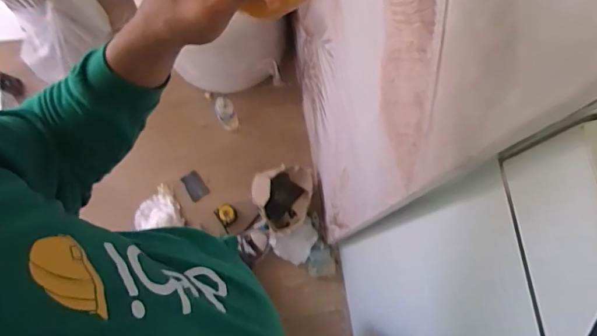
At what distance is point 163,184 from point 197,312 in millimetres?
1190

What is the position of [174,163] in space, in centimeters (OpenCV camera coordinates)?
(-42.8, -1.7, 152.6)

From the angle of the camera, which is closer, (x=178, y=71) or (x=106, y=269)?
(x=106, y=269)

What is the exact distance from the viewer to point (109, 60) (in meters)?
0.36

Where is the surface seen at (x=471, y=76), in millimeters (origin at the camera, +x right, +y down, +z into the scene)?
(128, -68, 329)

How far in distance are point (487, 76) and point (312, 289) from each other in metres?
1.26

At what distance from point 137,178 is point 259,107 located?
1.592 ft

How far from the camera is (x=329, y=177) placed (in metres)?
1.24

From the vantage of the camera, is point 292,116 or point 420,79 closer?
point 420,79

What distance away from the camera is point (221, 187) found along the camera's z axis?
1560 mm

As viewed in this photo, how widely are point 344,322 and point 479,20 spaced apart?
4.131 ft

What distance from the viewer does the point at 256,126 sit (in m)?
1.57

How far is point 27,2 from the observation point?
122.6cm

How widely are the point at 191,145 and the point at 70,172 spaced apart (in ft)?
3.63

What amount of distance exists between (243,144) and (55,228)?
1.27 m

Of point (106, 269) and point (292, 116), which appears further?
point (292, 116)

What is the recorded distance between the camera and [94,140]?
428 millimetres

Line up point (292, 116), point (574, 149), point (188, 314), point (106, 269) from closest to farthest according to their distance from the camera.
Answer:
point (574, 149)
point (106, 269)
point (188, 314)
point (292, 116)

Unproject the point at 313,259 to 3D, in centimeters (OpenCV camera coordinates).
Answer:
(5.1, 30.0, 145.9)

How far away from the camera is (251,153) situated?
1551mm

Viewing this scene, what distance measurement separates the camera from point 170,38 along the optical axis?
0.33 m

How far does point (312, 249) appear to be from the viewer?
1468 mm

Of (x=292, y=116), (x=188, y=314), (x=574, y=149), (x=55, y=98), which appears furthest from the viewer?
(x=292, y=116)
